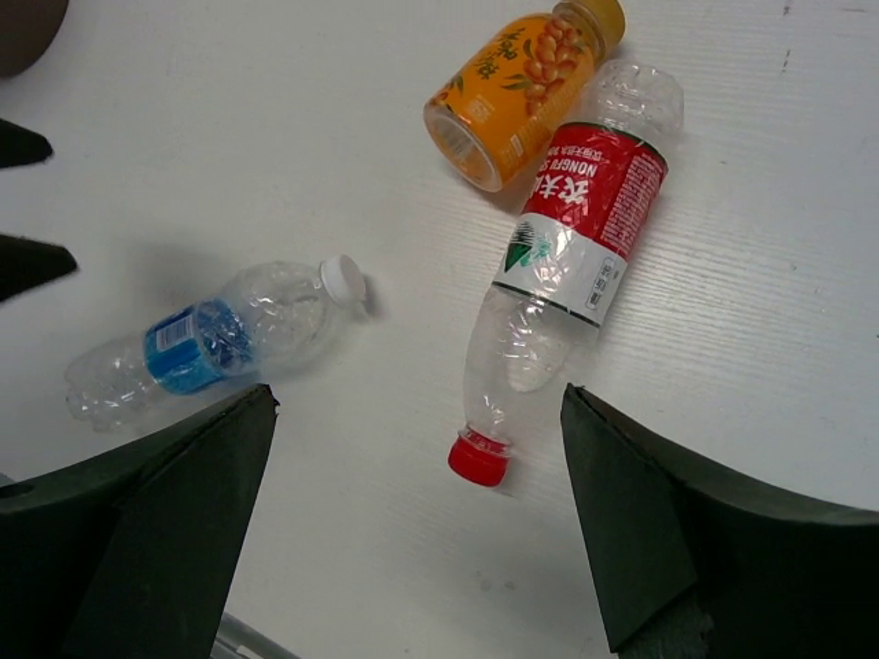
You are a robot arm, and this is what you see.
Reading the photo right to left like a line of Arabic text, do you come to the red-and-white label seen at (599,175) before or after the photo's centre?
before
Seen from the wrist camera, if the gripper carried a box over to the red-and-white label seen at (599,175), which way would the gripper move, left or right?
right
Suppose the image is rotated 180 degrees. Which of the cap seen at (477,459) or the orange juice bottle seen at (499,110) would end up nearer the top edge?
the cap
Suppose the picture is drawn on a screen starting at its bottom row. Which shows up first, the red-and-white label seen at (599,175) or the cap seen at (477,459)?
the cap
